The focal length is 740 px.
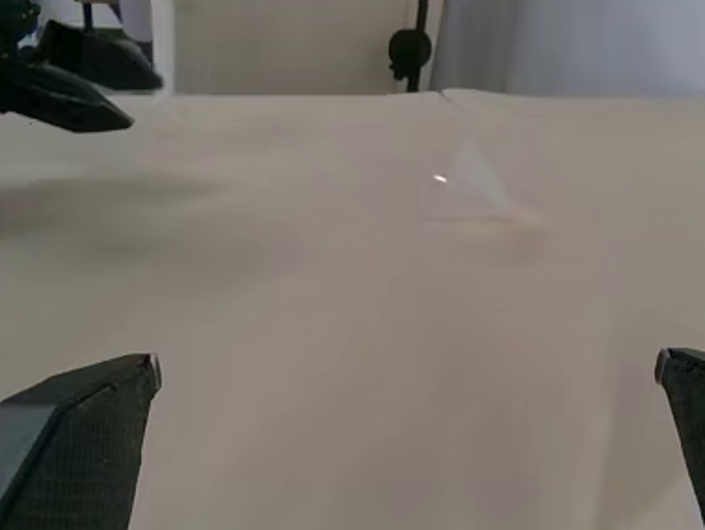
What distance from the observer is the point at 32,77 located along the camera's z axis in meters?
0.392

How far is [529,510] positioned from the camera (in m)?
0.259

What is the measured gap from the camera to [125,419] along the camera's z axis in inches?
3.46

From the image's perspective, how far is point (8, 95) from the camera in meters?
0.393

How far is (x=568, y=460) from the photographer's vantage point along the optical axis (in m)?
0.285

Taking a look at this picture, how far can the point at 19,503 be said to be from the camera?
0.203 feet

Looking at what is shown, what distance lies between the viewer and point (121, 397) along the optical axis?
0.088 metres

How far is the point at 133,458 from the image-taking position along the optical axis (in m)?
0.091

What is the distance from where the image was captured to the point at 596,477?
0.276m
